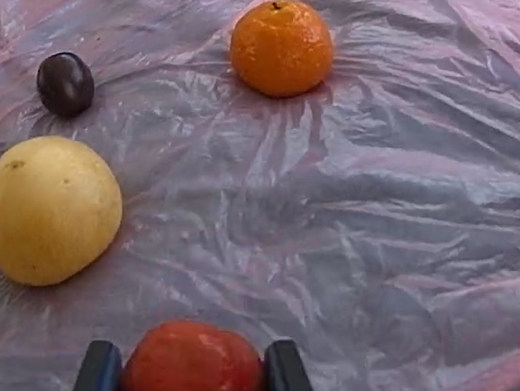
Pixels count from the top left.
Right or left: which direction should I push the yellow round fruit seen at 50,221 to close its gap with the photo's centre line?
right
A pointer held at the yellow round fruit seen at 50,221 should indicate the orange mandarin seen at 281,49. Which way in the image does it aim horizontally, right or left?
right
